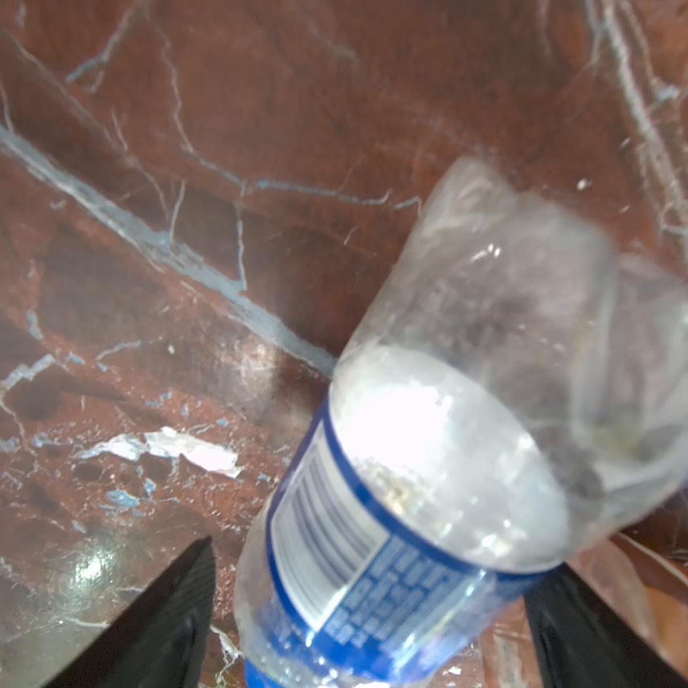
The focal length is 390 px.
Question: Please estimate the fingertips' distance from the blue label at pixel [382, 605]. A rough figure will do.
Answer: I'd put it at 2 cm.

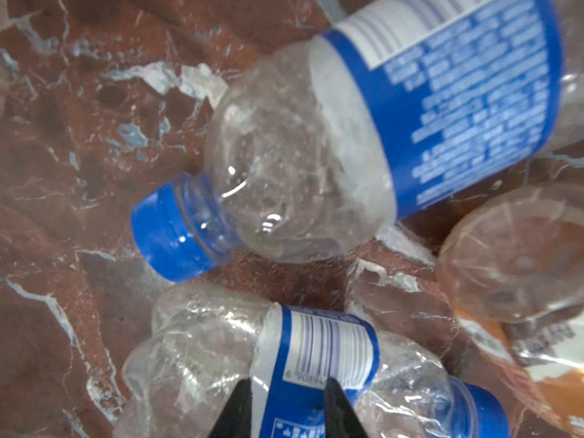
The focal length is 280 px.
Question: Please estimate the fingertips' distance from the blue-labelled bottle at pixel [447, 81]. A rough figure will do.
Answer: I'd put it at 10 cm.

